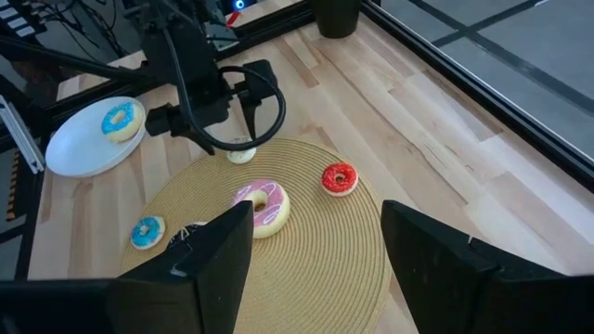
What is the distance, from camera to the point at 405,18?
208.3 cm

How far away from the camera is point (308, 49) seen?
2.063 feet

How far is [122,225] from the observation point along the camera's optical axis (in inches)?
17.97

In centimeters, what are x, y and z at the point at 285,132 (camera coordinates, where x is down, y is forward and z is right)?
(-5.5, 50.5, -1.7)

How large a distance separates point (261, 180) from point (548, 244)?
13.63 inches

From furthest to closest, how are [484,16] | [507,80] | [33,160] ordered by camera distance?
[484,16], [507,80], [33,160]

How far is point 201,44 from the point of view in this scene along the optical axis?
300mm

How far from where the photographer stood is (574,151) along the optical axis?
1.216ft

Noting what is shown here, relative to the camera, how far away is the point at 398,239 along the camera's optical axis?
0.10 meters

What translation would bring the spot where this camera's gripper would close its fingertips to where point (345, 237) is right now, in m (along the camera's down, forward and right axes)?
(0.072, 0.268, 0.052)

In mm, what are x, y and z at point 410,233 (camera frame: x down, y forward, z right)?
(20, 88, 34)

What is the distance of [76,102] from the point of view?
0.65 m

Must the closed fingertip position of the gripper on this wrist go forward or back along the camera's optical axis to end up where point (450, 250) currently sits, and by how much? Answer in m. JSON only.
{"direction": "back", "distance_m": 0.039}

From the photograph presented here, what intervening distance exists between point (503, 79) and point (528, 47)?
1.062 ft

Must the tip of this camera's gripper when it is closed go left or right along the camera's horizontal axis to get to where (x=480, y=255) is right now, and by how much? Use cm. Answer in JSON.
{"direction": "right", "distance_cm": 3.1}

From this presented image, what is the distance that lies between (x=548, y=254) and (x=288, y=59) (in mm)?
521

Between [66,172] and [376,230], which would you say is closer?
[376,230]

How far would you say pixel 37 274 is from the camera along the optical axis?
434mm

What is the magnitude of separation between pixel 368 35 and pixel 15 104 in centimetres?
69.9

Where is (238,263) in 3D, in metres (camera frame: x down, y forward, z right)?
(0.027, 0.082, -0.015)

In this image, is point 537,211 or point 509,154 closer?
point 537,211

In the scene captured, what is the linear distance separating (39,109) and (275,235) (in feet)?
1.88

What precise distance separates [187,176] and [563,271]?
1.623ft

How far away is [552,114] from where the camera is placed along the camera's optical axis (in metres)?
1.42

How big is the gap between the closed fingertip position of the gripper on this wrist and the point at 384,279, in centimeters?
27.1

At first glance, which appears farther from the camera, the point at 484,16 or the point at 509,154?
the point at 484,16

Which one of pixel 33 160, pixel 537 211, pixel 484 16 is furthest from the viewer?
pixel 484 16
